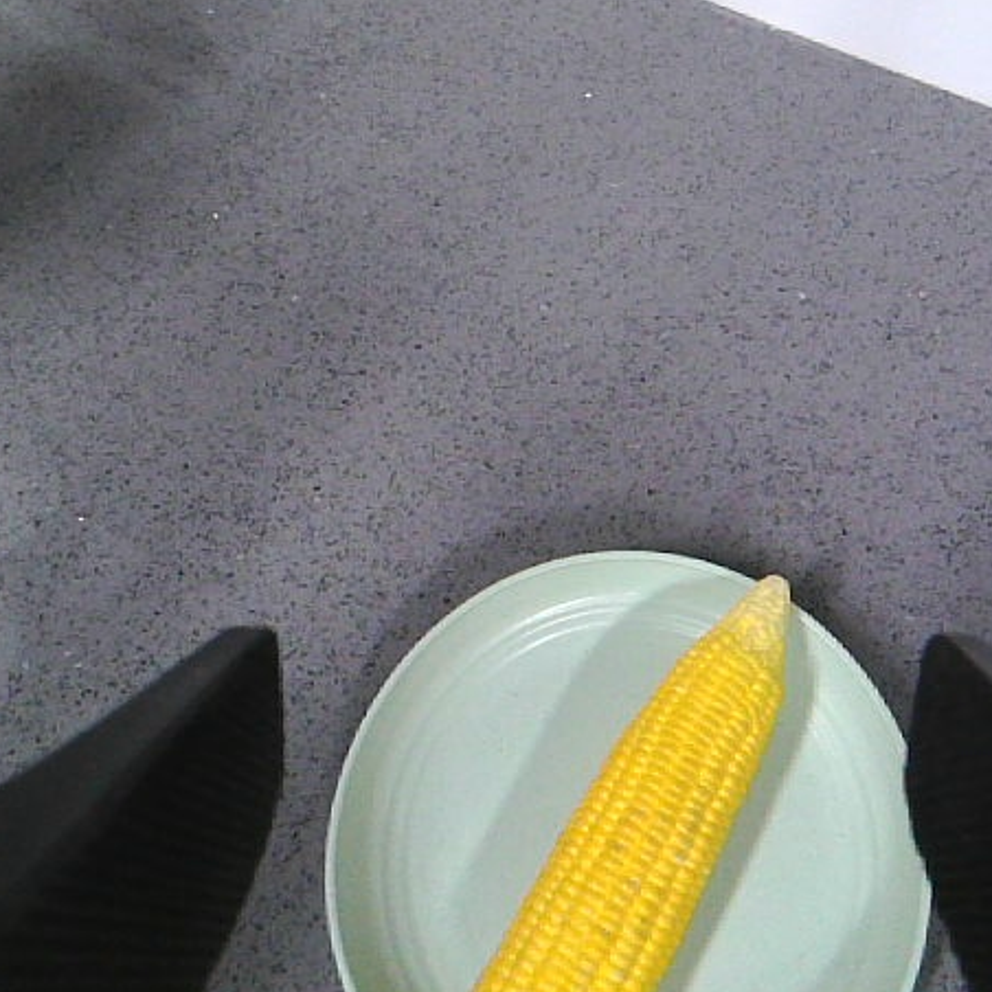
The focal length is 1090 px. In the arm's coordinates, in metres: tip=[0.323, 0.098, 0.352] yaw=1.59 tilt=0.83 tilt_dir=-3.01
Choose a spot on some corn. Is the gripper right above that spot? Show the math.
Corn: pixel (598, 929)
Spot straight below the gripper: (682, 878)
Error right in the picture ≈ -0.025 m
Error up in the picture ≈ -0.014 m
Picture right, in the arm's axes = (cos(yaw), sin(yaw)) = (cos(1.59), sin(1.59)) = (-0.019, 1.000)
Picture up, in the arm's axes = (-sin(yaw), cos(yaw)) = (-1.000, -0.019)
Move = error right × picture right + error up × picture up = -0.025 × (-0.019, 1.000) + (-0.014) × (-1.000, -0.019) = (0.014, -0.025) m
Target = tip + move = (0.323, 0.098) + (0.014, -0.025) = (0.337, 0.073) m
Length of the move = √(0.014² + (-0.025)²) = 0.029 m
Lined up (within 0.02 m)? 0.029 ≥ 0.02, so no
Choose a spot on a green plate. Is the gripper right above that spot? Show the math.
Green plate: pixel (486, 736)
Spot straight below the gripper: (682, 878)
Error right in the picture ≈ -0.071 m
Error up in the picture ≈ 0.050 m
Picture right, in the arm's axes = (cos(yaw), sin(yaw)) = (cos(1.59), sin(1.59)) = (-0.019, 1.000)
Picture up, in the arm's axes = (-sin(yaw), cos(yaw)) = (-1.000, -0.019)
Move = error right × picture right + error up × picture up = -0.071 × (-0.019, 1.000) + 0.050 × (-1.000, -0.019) = (-0.049, -0.072) m
Target = tip + move = (0.323, 0.098) + (-0.049, -0.072) = (0.274, 0.026) m
Length of the move = √((-0.049)² + (-0.072)²) = 0.087 m
Lined up (within 0.02 m)? 0.087 ≥ 0.02, so no
